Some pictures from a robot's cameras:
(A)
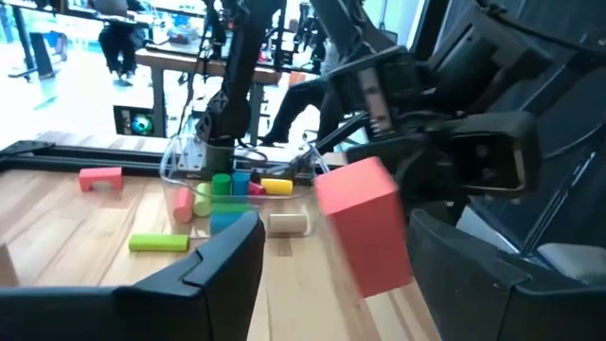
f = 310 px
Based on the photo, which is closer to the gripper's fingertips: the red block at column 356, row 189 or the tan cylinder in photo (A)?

The red block.

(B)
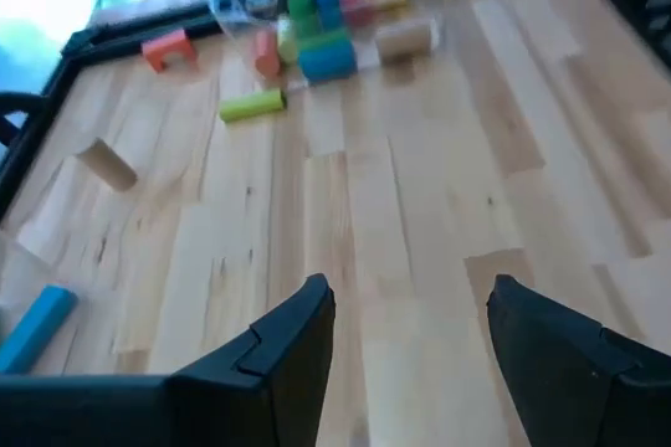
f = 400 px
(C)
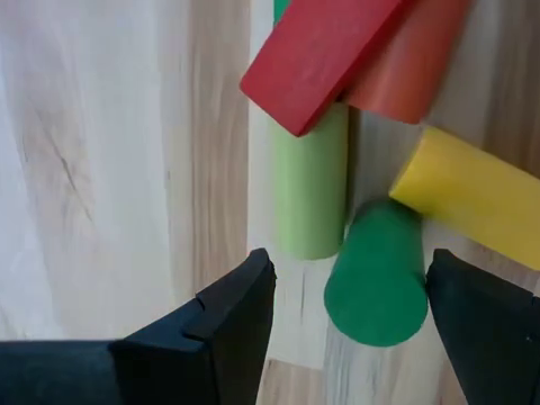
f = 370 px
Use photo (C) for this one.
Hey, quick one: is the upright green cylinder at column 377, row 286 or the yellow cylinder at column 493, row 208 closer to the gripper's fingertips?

The upright green cylinder.

